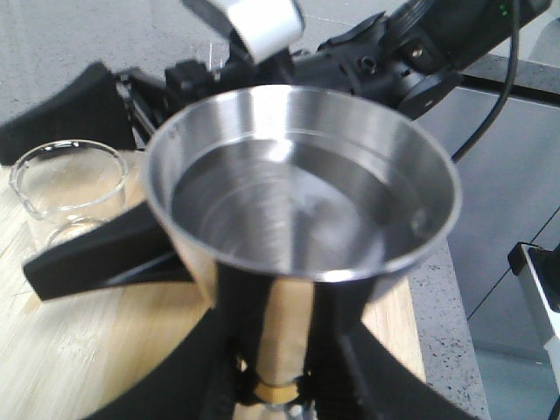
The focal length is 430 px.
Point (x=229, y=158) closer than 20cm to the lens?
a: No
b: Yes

b

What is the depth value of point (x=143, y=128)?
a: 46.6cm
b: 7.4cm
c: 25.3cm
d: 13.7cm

c

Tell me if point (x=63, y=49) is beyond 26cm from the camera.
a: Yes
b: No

a

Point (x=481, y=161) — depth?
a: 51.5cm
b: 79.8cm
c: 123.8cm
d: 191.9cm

b

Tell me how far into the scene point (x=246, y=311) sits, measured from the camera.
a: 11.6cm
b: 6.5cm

b

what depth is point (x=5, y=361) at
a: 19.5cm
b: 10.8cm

a

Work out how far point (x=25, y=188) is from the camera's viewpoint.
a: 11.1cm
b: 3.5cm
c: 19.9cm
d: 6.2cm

c

